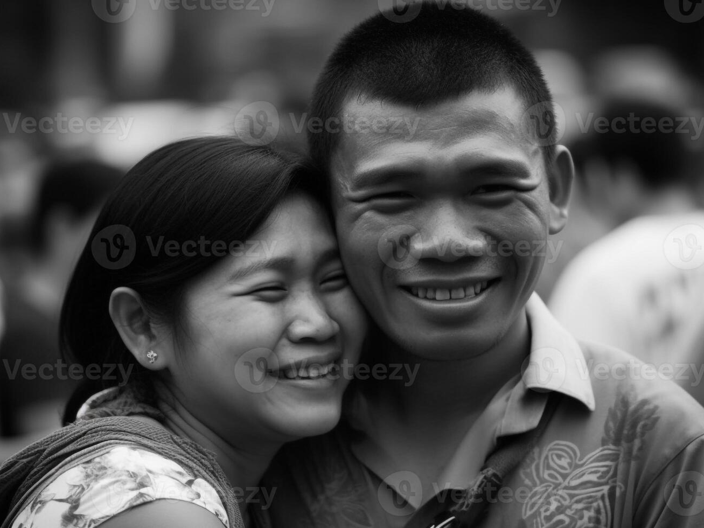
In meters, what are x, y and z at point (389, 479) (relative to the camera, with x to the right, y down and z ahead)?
(0.09, 0.51, 4.37)

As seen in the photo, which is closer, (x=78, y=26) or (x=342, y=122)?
(x=342, y=122)

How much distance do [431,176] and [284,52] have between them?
1150 inches

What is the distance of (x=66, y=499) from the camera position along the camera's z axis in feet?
12.2

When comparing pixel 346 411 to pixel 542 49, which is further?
pixel 542 49

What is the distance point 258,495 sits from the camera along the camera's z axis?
4712mm

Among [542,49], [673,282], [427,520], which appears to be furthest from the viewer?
[542,49]

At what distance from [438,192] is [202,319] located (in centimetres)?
65

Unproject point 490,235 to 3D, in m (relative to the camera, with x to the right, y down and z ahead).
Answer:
(0.32, -0.06, 4.16)

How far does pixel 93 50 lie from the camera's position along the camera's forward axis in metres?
32.0

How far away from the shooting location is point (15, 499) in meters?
4.05

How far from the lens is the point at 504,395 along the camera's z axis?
4.40 m

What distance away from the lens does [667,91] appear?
16.6 metres

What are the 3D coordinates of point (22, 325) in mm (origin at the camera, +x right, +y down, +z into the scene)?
(-1429, 267, 7936)

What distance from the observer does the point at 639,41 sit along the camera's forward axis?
2906cm

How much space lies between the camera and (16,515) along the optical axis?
12.9 feet

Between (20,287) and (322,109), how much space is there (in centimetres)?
411

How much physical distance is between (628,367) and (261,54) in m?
29.8

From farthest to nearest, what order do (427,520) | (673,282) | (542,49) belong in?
(542,49) > (673,282) > (427,520)

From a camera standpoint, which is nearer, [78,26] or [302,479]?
[302,479]

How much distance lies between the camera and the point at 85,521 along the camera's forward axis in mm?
3594

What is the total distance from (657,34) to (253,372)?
2525cm

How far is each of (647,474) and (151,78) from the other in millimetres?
30543
